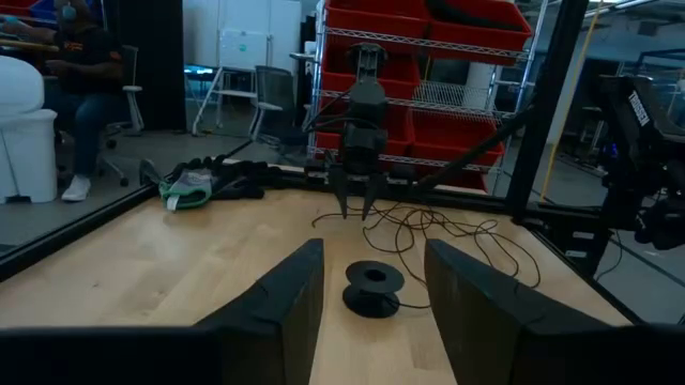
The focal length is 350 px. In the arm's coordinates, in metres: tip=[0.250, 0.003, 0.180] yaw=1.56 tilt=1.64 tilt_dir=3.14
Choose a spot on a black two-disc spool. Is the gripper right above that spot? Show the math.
Black two-disc spool: pixel (377, 279)
Going straight down, the gripper lands: below the image
Offset right in the image ≈ 0.047 m
Offset up in the image ≈ 0.259 m
Image right, in the arm's axes = (cos(yaw), sin(yaw)) = (cos(1.56), sin(1.56)) = (0.011, 1.000)
Image up, in the arm's axes = (-sin(yaw), cos(yaw)) = (-1.000, 0.011)
Move = offset right * image right + offset up * image up = 0.047 * (0.011, 1.000) + 0.259 * (-1.000, 0.011) = (-0.258, 0.050) m
Goal = tip + move = (0.250, 0.003) + (-0.258, 0.050) = (-0.008, 0.053) m
Distance to move = sqrt((-0.258)^2 + 0.050^2) = 0.263 m
Lined up (within 0.02 m)? 0.263 >= 0.02, so no
